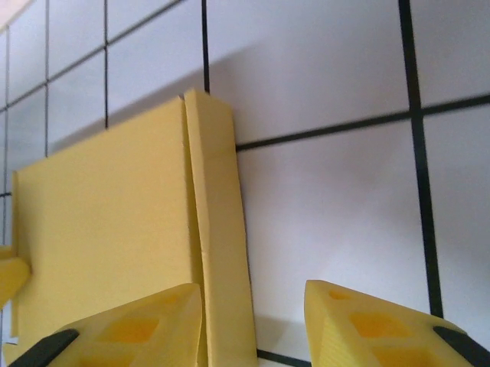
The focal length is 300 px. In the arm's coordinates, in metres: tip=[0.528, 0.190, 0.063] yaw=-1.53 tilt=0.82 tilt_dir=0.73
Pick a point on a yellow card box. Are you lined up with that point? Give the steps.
Yellow card box: pixel (115, 229)
Where the gripper would land if lowered vertically: (310, 277)
Gap right in the picture ≈ -0.101 m
Gap up in the picture ≈ 0.022 m
Picture right, in the arm's axes = (cos(yaw), sin(yaw)) = (cos(-1.53), sin(-1.53)) = (0.041, -0.999)
Picture up, in the arm's axes = (-sin(yaw), cos(yaw)) = (0.999, 0.041)
Move = gap right × picture right + gap up × picture up = -0.101 × (0.041, -0.999) + 0.022 × (0.999, 0.041) = (0.018, 0.102) m
Target = tip + move = (0.528, 0.190) + (0.018, 0.102) = (0.546, 0.292) m
Distance to move = √(0.018² + 0.102²) = 0.104 m
Lined up (within 0.02 m)? 0.104 ≥ 0.02, so no
